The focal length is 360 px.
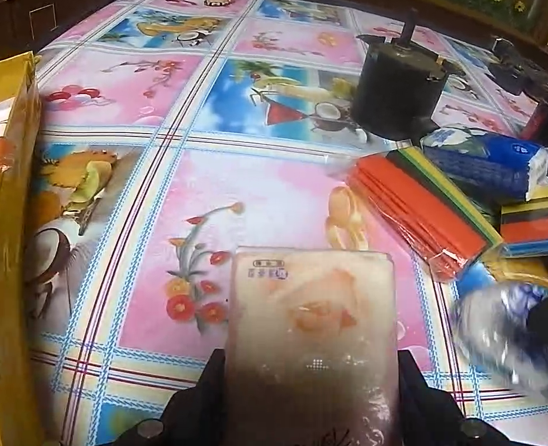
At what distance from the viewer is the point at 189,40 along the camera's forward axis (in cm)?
34.0

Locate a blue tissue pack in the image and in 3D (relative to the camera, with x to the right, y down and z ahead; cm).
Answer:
(489,160), at (12.1, -3.9, 17.9)

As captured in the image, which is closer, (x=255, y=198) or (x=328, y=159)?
(x=255, y=198)

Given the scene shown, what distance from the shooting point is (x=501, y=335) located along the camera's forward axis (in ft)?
0.398

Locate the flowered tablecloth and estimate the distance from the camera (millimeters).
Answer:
(172,195), 184 millimeters

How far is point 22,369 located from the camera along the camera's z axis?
0.311ft

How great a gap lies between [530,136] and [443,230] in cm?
19.4

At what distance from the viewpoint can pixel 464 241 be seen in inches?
6.19

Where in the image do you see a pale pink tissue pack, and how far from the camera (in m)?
(313,313), 0.107 m

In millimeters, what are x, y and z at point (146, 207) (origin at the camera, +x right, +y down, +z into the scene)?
(-65, -9, 177)

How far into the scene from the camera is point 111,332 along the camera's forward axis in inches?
5.13

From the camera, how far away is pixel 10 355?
0.291 ft

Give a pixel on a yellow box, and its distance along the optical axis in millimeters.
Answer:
(7, 219), 119 millimeters

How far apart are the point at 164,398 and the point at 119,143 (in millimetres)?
158

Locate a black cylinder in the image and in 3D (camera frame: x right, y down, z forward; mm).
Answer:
[401, 90], at (80, -88, 213)

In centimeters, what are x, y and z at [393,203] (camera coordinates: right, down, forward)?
(6.1, -1.1, 18.0)

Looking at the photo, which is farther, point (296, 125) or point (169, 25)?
point (169, 25)

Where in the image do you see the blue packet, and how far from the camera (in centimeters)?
[518, 343], 11.6 centimeters

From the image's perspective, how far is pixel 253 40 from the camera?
35.2 cm

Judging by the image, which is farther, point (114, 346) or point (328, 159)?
point (328, 159)

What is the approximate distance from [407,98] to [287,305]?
173mm

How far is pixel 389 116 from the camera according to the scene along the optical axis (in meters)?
0.230

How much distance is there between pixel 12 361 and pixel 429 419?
0.126 metres
